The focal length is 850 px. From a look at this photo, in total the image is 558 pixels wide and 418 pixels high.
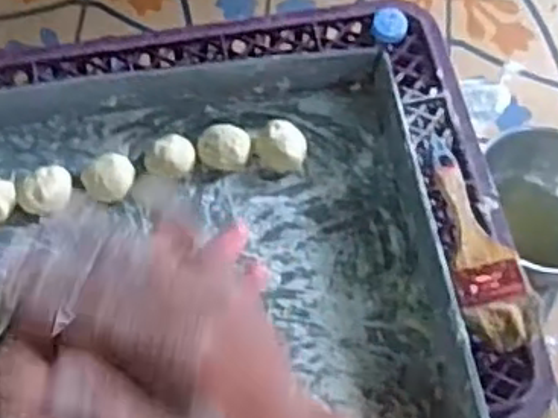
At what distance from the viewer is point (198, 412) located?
36.7 cm

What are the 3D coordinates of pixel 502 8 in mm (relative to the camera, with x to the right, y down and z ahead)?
(312, -281, 1195)

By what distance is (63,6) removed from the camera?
1153 mm

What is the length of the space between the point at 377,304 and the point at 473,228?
108 millimetres

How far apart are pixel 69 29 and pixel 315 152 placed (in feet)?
1.740

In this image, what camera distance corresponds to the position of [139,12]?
1.146m

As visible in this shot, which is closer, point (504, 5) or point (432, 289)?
point (432, 289)

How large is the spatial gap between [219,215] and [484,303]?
23.3 cm

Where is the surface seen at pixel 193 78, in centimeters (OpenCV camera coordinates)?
(-7.8, -12.0, 76.9)

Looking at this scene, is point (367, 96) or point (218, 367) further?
point (367, 96)

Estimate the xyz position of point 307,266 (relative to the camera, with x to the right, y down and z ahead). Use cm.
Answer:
(2.4, 4.9, 73.2)

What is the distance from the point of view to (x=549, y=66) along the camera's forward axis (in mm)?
1167

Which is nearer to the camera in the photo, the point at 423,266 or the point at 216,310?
the point at 216,310

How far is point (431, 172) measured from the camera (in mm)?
760

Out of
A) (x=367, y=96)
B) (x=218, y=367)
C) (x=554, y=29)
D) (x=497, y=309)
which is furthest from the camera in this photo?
(x=554, y=29)

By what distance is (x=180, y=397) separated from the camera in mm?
365

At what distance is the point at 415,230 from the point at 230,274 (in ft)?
1.158

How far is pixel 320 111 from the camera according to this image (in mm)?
786

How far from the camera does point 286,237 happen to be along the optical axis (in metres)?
0.741

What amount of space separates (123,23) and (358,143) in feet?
1.640

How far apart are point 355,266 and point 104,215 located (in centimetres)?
22.3

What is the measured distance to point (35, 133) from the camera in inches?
29.91

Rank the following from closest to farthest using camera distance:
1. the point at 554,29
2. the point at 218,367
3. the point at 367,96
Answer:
the point at 218,367
the point at 367,96
the point at 554,29
